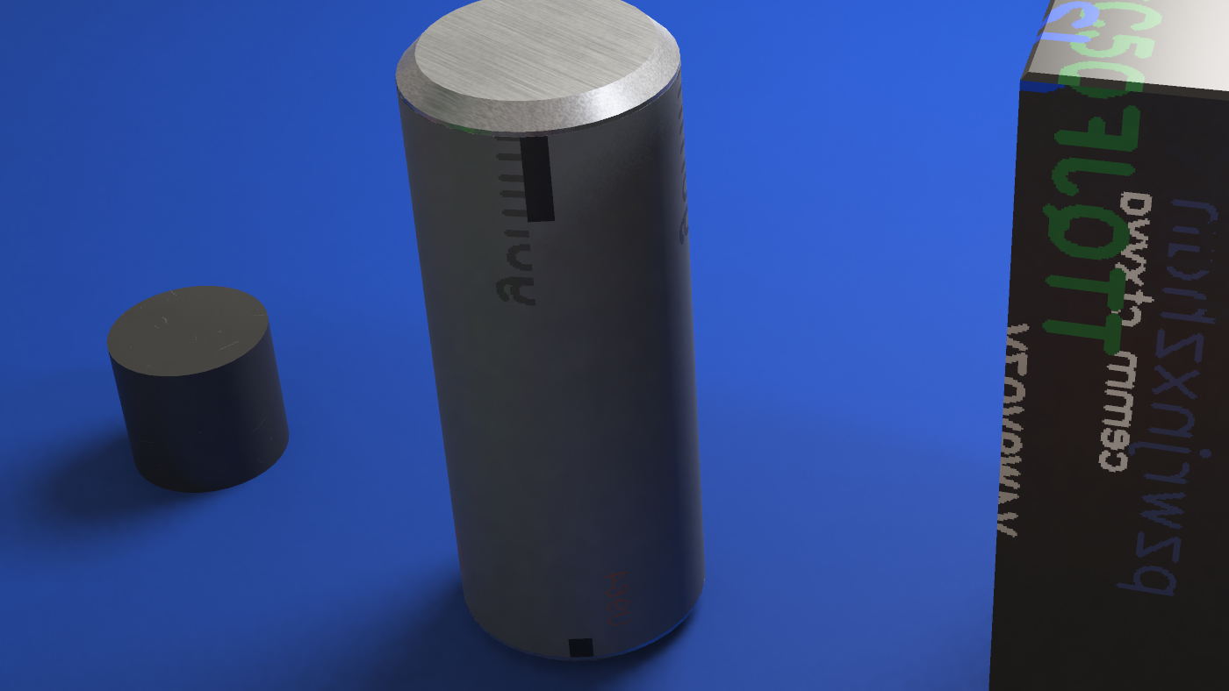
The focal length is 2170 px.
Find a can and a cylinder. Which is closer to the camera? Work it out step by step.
Can: at (560, 317), depth ~ 40.4 cm
Cylinder: at (199, 388), depth ~ 49.8 cm
Comparison: 40.4 < 49.8
Answer: can
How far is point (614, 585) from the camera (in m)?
0.44
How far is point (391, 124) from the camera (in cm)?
66.0
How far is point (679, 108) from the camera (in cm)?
40.2
